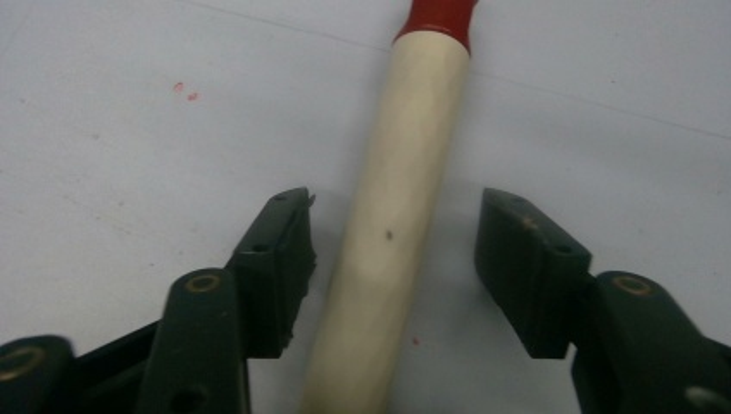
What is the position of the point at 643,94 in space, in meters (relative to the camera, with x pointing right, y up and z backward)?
(0.096, 0.039, -0.128)

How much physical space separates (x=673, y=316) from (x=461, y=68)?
76 mm

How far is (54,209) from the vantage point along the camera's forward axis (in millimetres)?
113

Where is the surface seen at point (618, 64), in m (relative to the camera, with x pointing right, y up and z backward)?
(0.089, 0.050, -0.131)

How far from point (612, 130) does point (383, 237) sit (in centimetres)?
9.0

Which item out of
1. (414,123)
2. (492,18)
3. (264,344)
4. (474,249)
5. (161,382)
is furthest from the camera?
(492,18)

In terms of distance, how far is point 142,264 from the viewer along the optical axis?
4.31 inches

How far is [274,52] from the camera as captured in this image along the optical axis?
0.13 m

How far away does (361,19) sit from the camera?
0.13m

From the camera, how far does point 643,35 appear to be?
134 mm

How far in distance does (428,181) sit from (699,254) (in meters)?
0.09

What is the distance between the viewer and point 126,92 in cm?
12.4

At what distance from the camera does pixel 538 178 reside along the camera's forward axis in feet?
0.39

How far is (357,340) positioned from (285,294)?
0.03 m

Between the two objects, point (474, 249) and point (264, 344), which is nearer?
point (264, 344)

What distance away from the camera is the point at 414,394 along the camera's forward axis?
10.2 cm

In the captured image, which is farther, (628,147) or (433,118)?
(628,147)

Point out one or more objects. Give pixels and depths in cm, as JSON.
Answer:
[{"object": "cream handle", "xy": [397, 214], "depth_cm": 9.5}]
